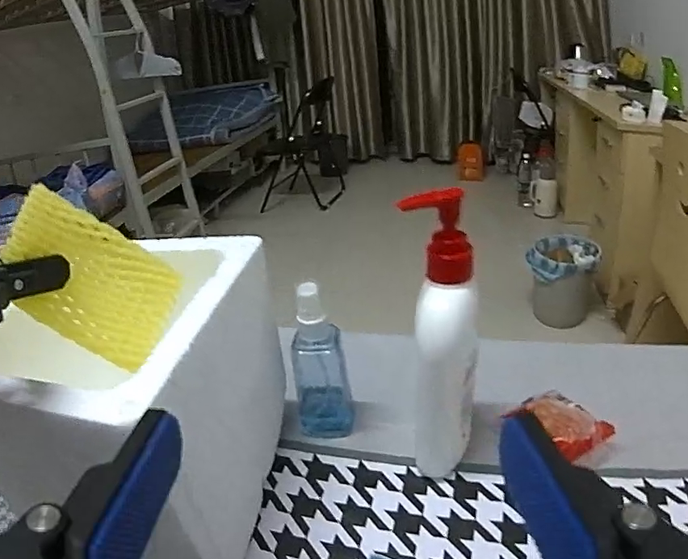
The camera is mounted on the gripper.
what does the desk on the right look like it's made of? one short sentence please it looks like it's made of light-coloured wood.
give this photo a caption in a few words gripper camera view of a dorm-style room
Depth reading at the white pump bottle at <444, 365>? About 11.0 inches
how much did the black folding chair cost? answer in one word unknown
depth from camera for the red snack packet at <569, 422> About 12.8 inches
